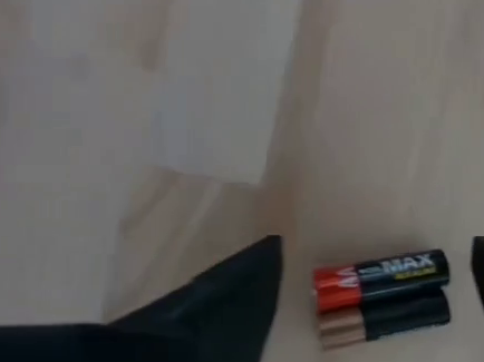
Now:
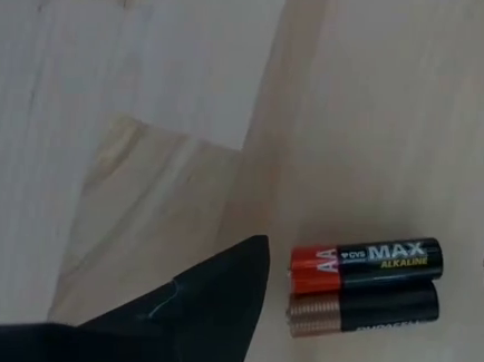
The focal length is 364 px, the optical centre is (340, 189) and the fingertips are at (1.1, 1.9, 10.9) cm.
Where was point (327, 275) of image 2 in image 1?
[348, 291]
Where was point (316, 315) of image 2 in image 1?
[342, 328]
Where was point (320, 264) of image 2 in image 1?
[341, 281]
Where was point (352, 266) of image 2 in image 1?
[370, 280]
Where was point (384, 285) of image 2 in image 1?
[399, 295]
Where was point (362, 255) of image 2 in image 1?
[378, 269]
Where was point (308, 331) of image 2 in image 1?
[336, 343]
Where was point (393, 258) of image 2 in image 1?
[405, 270]
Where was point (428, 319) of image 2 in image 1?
[442, 322]
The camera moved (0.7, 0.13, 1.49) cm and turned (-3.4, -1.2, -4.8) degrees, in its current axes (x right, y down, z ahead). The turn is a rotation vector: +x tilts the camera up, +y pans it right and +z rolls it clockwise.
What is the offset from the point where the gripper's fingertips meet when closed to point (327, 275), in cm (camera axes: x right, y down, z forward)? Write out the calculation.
In image 1: (348, 291)
Lens distortion: small
Without the rotation = (348, 291) rotated by (3.4, 1.2, 4.8) degrees = (348, 269)
Disparity in x = 348 − 327 = 21 px
Pixels from centre = 348 − 340 = 8 px
Depth = (focal length × move right − pixels from centre × move ahead) / disparity = (364 × 0.7 − 8 × 1.49) / 21 = (254.8 − 11.92) / 21 = 242.88 / 21 = 11.6 cm
Right of the camera = (x − centre x) × depth / focal length = (327 − 340) × 11.6 / 364 = -0.4 cm
Down from the camera = (y − centre y) × depth / focal length = (275 − 189) × 11.6 / 364 = 2.7 cm
From the fingertips = (right, down, depth) − fingertips = (-0.4, 2.7, 11.6) − (1.1, 1.9, 10.9) = (-1.5, 0.8, 0.7) cm
Between the fingers? maybe
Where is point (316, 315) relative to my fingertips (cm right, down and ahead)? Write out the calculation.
In image 1: (342, 328)
Lens distortion: small
Without the rotation = (342, 328) rotated by (3.4, 1.2, 4.8) degrees = (339, 304)
Disparity in x = 339 − 316 = 23 px
Pixels from centre = 339 − 340 = -1 px
Depth = (focal length × move right − pixels from centre × move ahead) / disparity = (364 × 0.7 − (-1) × 1.49) / 23 = (254.8 − (-1.49)) / 23 = 256.29 / 23 = 11.1 cm
Right of the camera = (x − centre x) × depth / focal length = (316 − 340) × 11.1 / 364 = -0.7 cm
Down from the camera = (y − centre y) × depth / focal length = (315 − 189) × 11.1 / 364 = 3.8 cm
From the fingertips = (right, down, depth) − fingertips = (-0.7, 3.8, 11.1) − (1.1, 1.9, 10.9) = (-1.8, 1.9, 0.2) cm
Between the fingers? no
